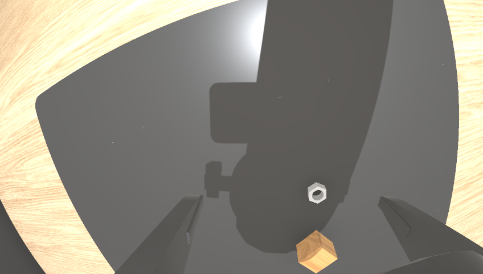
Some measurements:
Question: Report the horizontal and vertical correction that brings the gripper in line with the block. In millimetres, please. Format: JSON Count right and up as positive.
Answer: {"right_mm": 41, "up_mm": -95}

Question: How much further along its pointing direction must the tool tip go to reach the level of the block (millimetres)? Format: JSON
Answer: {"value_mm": 65}

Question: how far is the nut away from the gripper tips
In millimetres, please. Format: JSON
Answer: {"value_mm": 108}

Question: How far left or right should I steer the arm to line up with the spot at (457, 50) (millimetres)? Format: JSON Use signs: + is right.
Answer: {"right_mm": 188}

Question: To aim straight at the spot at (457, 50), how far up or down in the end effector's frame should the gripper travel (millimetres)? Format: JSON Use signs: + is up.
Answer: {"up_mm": 105}

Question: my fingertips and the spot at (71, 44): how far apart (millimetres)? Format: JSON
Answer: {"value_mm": 261}

